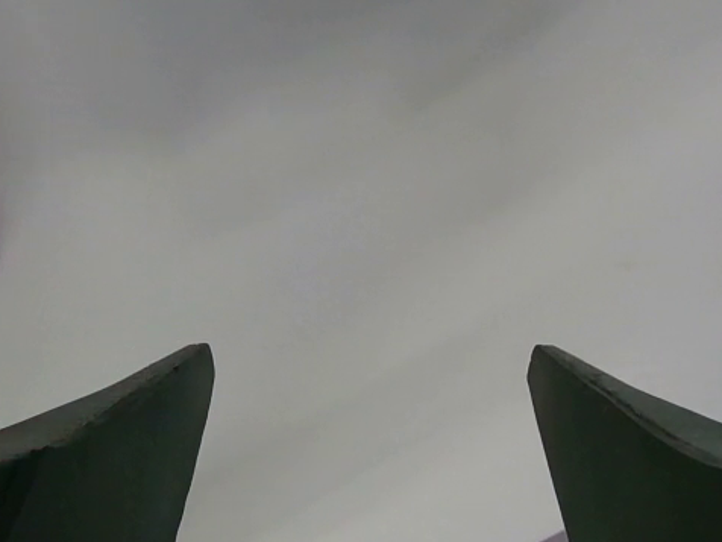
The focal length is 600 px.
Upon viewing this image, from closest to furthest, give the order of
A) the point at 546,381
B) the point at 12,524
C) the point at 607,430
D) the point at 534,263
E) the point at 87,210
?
the point at 12,524, the point at 607,430, the point at 546,381, the point at 87,210, the point at 534,263

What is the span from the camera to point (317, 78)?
0.633ft

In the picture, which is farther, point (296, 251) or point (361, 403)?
point (361, 403)

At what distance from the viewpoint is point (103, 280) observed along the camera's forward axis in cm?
22.2

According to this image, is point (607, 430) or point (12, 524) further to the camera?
point (607, 430)

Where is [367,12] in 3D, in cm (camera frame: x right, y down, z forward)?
(0.2, -8.1, 18.4)

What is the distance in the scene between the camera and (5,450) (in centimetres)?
7.4

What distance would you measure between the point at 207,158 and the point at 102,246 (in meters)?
0.051

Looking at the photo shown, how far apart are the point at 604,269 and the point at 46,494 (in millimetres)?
262

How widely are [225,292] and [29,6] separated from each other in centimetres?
11.7

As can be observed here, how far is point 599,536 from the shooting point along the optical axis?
0.107 metres

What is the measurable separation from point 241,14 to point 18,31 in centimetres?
6.2

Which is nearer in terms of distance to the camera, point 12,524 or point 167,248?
point 12,524

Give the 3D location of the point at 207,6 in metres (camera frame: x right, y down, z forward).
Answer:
(-0.045, -0.077, 0.172)

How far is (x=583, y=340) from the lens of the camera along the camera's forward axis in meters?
0.313

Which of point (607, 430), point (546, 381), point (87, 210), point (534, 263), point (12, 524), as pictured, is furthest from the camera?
point (534, 263)

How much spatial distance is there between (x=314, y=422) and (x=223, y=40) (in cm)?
19.2

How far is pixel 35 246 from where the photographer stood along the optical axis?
207 millimetres

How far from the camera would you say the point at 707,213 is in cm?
27.8

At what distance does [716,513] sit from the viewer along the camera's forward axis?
70 millimetres

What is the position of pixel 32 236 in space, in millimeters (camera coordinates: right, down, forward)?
(-113, -12, 204)

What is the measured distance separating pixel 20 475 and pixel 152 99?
0.460 ft

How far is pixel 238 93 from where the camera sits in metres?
0.190
